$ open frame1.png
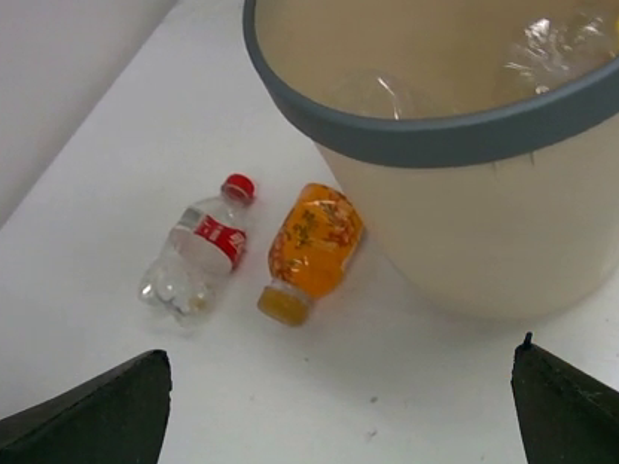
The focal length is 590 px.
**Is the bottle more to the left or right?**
left

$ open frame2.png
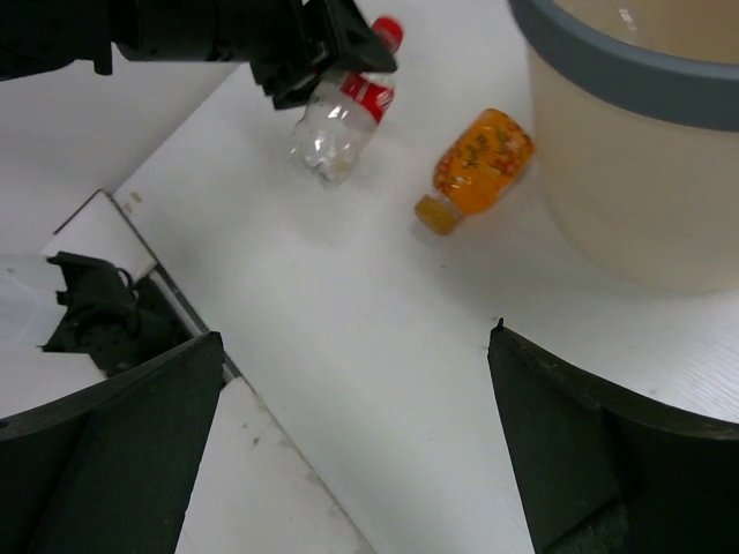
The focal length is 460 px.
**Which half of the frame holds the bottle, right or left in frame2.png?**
right

